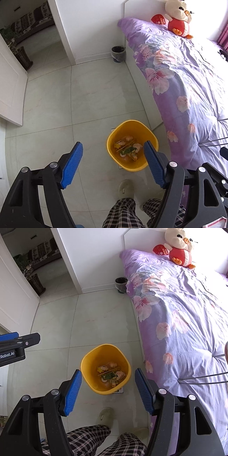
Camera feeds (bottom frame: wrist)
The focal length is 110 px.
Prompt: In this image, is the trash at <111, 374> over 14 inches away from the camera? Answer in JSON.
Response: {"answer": true}

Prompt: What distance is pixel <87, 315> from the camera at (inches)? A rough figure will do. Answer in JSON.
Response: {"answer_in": 44}

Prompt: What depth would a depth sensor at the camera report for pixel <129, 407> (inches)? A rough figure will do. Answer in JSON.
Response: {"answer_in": 28}

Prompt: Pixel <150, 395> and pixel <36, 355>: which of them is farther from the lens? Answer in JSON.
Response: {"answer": "pixel <36, 355>"}

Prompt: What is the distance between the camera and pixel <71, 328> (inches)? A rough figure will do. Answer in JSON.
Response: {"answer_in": 42}

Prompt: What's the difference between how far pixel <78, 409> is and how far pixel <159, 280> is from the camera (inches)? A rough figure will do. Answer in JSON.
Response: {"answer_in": 7}

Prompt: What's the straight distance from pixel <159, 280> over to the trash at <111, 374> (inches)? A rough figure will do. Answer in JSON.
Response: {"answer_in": 25}

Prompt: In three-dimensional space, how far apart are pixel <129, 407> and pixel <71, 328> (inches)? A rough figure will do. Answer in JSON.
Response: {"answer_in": 37}

